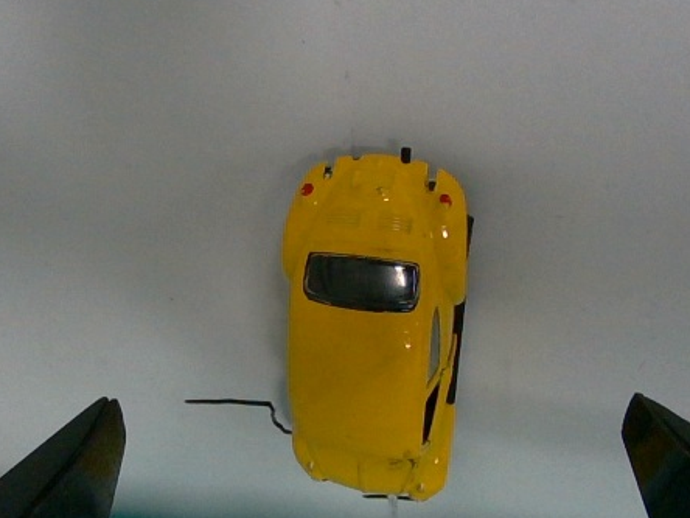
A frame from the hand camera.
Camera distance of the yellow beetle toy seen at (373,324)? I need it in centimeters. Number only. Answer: 13.9
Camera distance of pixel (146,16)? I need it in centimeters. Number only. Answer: 15.5
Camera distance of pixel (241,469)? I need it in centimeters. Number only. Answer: 22.8
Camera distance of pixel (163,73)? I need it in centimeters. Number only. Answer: 16.1
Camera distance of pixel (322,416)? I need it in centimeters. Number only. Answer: 15.2
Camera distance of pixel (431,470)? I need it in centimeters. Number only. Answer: 17.5
